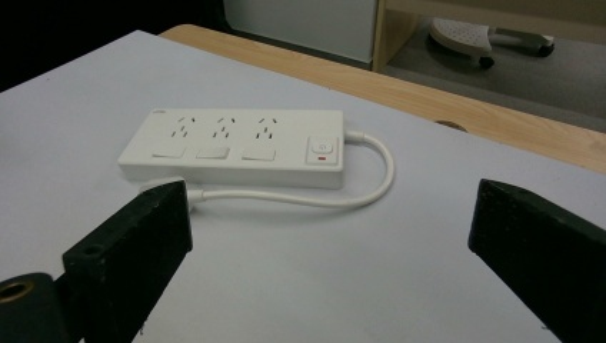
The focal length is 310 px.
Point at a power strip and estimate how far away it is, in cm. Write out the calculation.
Location: (222, 146)
Opposite edges: (128, 146), (342, 149)
Size in the image = √((342 − 128)² + (149 − 146)²) = 214 px
Actual size ≈ 21.0 cm
Depth = focal length × actual size ÷ size in the image = 310 × 21.0 ÷ 214 = 30.4 cm
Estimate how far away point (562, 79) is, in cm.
142.3
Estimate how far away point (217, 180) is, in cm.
29.0
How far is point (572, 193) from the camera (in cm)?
26.4
